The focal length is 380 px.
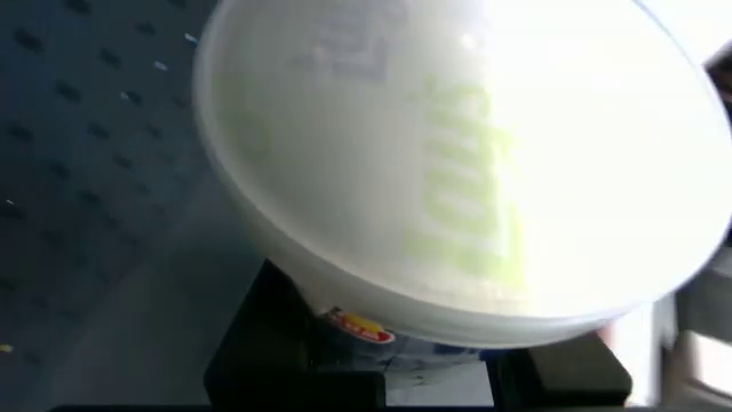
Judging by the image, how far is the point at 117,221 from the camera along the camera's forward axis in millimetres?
224

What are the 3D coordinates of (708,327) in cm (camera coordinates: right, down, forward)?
(34.0, 11.0, 37.5)

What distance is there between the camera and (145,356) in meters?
0.21

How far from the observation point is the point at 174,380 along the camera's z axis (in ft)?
0.69

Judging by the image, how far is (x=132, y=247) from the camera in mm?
238

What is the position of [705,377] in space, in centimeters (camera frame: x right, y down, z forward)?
(30.2, 14.3, 33.7)

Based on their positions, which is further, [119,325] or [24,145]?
[119,325]

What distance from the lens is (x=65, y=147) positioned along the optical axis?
18.0 centimetres

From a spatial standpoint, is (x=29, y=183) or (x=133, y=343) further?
(x=133, y=343)

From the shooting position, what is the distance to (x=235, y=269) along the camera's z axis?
241 millimetres

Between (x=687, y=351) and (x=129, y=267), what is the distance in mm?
472

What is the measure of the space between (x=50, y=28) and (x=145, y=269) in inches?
5.45

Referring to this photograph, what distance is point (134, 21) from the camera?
0.19 metres

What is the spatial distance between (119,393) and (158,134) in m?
0.15

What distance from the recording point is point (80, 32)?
0.17m

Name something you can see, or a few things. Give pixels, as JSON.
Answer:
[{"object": "white lid", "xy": [458, 171]}]

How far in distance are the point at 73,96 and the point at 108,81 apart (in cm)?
2.0

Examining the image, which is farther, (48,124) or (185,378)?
(185,378)
